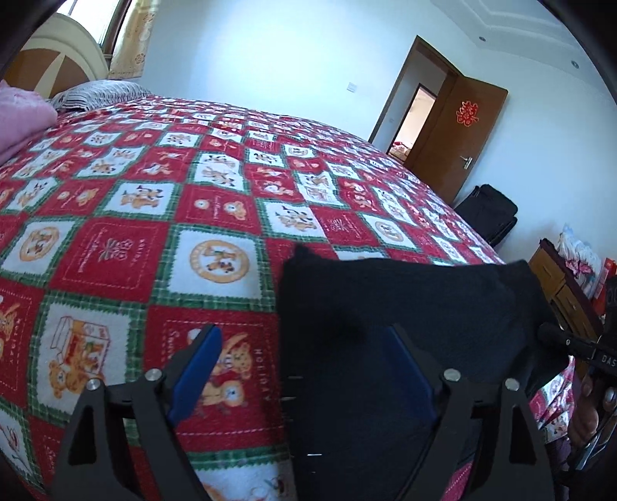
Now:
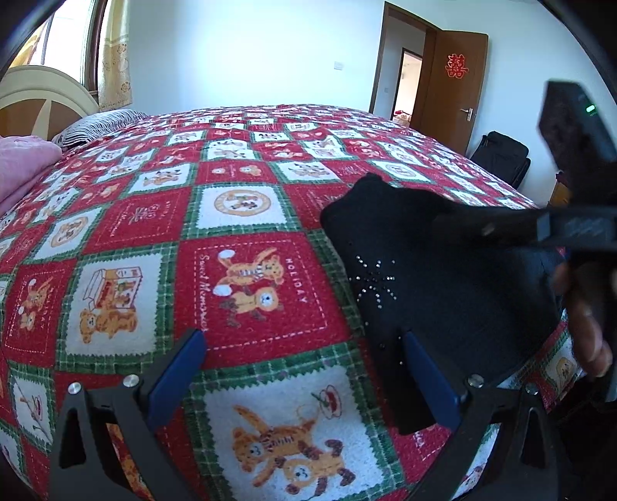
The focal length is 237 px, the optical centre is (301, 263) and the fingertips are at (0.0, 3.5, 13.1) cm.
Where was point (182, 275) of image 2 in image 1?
[151, 351]
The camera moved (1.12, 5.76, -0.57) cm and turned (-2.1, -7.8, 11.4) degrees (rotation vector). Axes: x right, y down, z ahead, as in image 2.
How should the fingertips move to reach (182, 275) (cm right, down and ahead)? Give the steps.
Same point in image 1: (151, 351)
Lens distortion: too large to triangulate
Estimated depth ~ 13.6 cm
Right of the camera ~ -7.5 cm
Down from the camera ~ 0.8 cm
Offset = (right, down, depth) - fingertips = (-7.5, 0.8, 13.6) - (0.0, 3.5, 13.1) = (-7.5, -2.7, 0.5) cm
Would the fingertips close on that exact spot? no
